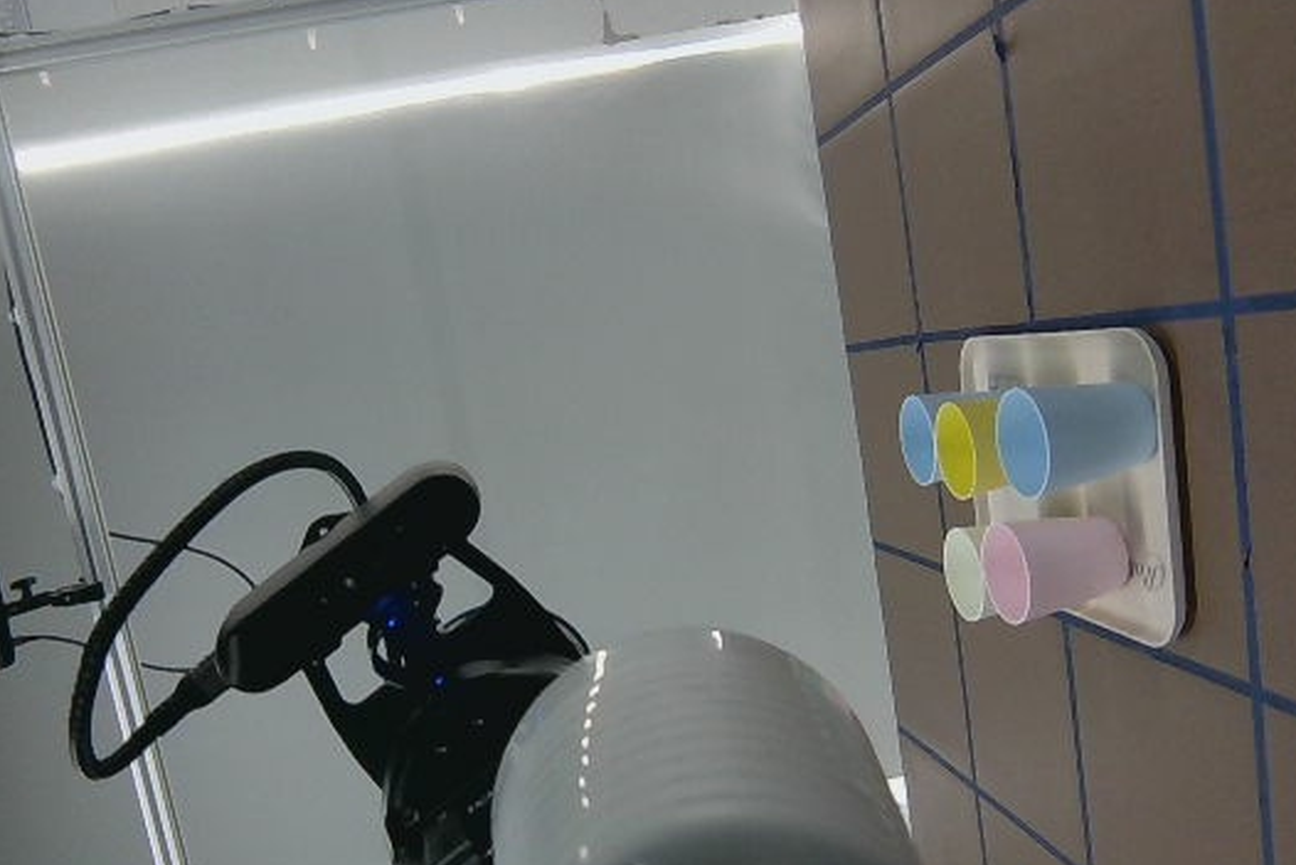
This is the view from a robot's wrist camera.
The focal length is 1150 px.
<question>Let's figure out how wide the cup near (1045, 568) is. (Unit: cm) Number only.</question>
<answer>6.4</answer>
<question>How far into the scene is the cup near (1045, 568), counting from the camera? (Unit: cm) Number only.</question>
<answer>81.3</answer>
